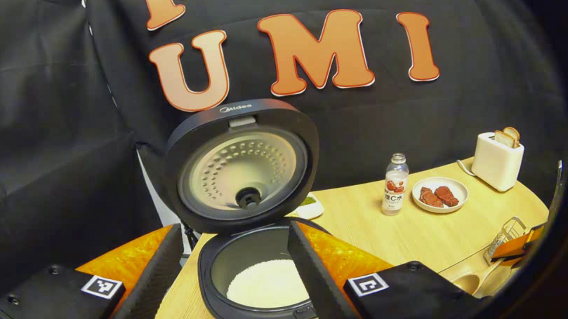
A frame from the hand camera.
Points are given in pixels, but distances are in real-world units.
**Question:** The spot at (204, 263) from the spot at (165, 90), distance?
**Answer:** It comes to 75.1 cm.

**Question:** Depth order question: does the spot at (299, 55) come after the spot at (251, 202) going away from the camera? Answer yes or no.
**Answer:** yes

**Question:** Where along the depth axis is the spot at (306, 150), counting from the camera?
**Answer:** Around 34.3 cm.

